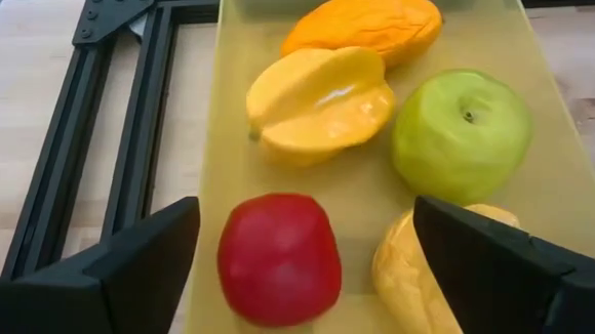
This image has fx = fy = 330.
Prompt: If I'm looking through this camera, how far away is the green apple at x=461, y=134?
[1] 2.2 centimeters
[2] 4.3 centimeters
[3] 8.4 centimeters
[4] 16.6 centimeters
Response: 4

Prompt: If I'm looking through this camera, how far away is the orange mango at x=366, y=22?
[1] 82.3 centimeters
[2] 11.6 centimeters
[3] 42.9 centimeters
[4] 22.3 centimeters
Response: 4

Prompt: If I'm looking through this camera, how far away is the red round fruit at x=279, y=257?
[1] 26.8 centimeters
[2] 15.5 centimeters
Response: 2

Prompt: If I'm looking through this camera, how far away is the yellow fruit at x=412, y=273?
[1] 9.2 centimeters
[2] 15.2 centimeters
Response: 2

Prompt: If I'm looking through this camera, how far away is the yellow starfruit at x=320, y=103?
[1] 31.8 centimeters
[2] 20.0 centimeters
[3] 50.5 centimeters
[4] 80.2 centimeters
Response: 2

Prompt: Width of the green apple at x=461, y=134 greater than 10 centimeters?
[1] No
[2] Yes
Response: 1

